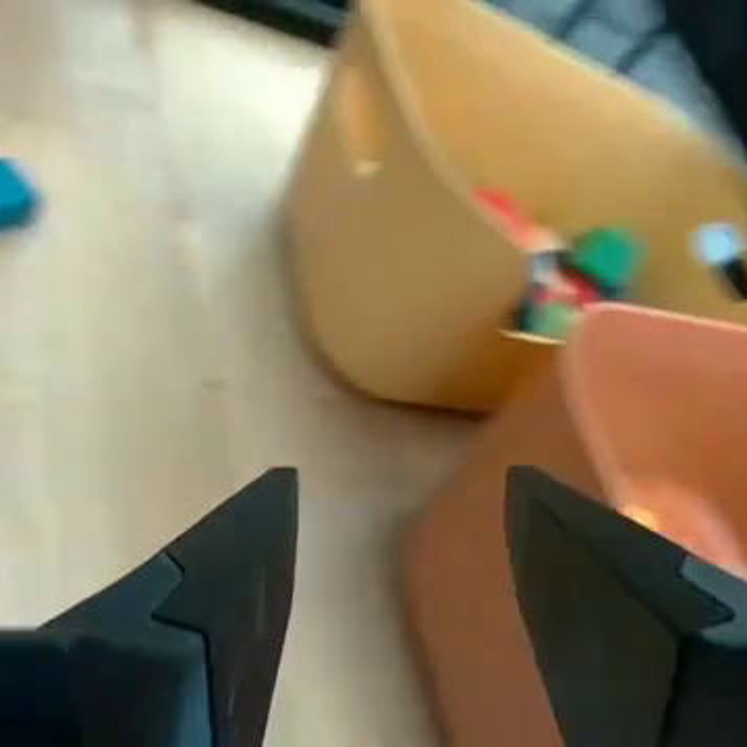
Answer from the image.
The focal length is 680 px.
Wrist image vertical direction from the gripper's centerline for the yellow bin at (492,233) = up
TCP to the yellow bin at (492,233) along tool axis (cm) = 13
the yellow bin at (492,233) lateral displacement from the jaws (cm; positive means right) = 4
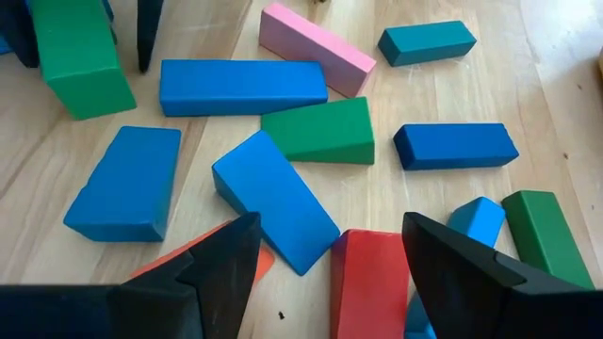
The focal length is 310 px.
Wrist image vertical direction from the gripper's centerline for the pink bar = up
TCP to the blue block at (273,200) along tool axis (cm) = 3
